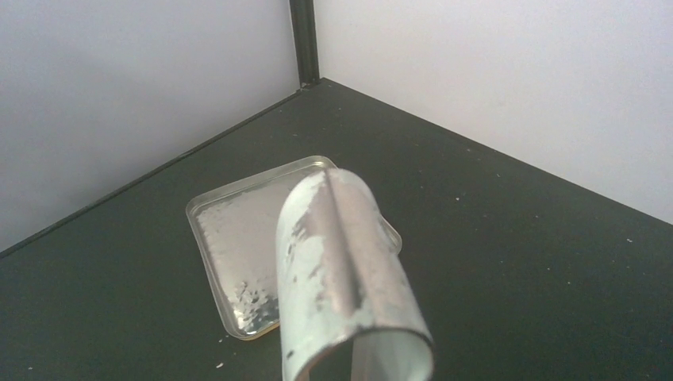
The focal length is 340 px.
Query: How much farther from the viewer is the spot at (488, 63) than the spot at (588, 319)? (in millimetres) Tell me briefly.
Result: The spot at (488, 63) is farther by 129 millimeters.
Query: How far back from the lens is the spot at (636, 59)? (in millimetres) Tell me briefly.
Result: Approximately 322 millimeters.
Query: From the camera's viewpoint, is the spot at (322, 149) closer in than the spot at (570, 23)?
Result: No.
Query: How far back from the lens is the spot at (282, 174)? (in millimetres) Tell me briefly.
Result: 438 millimeters, roughly.
